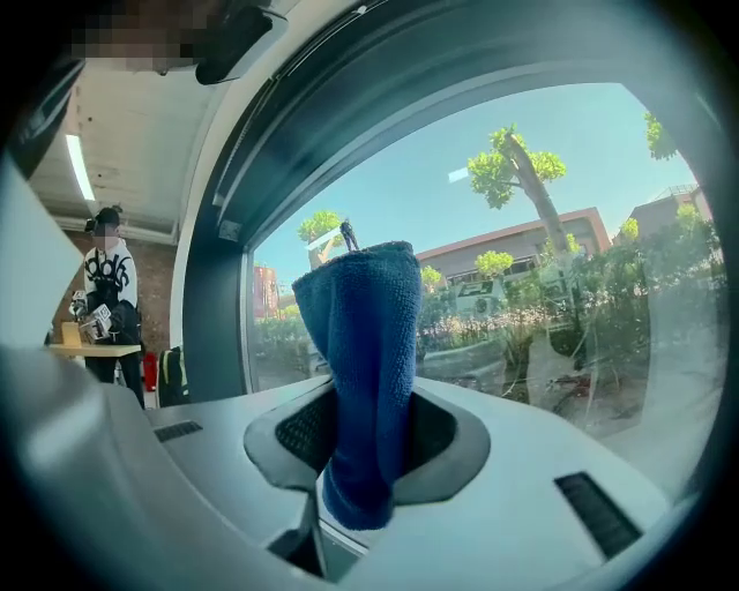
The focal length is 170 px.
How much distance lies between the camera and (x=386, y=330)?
2.98 inches

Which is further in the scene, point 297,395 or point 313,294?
point 313,294

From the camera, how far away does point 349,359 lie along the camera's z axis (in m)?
0.077

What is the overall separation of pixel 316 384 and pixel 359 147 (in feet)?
0.785

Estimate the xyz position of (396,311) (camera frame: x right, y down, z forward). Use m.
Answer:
(0.012, 0.008, 0.076)

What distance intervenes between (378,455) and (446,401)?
46mm

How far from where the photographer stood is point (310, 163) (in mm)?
197

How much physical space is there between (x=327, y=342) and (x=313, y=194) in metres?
0.239

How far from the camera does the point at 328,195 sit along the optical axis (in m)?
0.229

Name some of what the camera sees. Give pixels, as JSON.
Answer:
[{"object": "glass", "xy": [554, 300]}]

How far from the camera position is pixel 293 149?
0.181m

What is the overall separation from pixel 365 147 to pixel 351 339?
21.7 cm

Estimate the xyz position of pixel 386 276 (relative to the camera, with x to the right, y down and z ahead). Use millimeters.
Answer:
(7, -8, 80)

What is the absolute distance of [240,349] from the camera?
0.311 metres

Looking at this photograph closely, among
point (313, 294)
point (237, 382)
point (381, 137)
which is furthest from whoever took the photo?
point (237, 382)

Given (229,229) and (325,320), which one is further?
(229,229)

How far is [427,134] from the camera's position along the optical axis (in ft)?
0.491

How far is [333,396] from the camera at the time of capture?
0.078 meters
